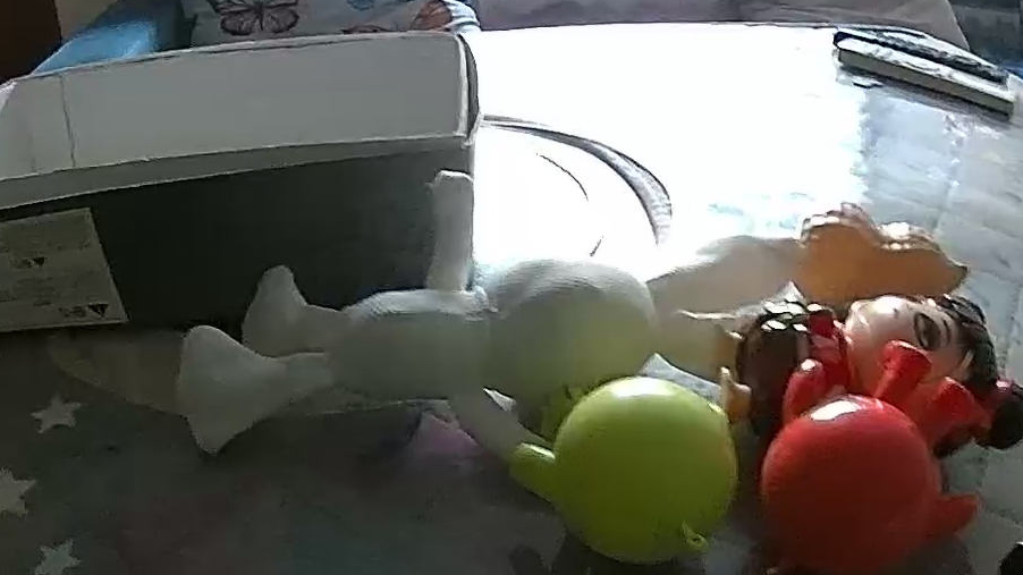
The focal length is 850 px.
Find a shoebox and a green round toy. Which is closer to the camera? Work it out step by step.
Shoebox: pixel (125, 189), depth ≈ 27.8 cm
Green round toy: pixel (642, 466), depth ≈ 20.8 cm
Compare the depths: 20.8 < 27.8
Closer: green round toy
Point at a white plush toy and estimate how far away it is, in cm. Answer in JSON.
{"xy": [548, 328], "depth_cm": 25.2}
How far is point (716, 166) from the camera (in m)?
0.445
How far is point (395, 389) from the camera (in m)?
0.261
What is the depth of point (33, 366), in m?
0.311
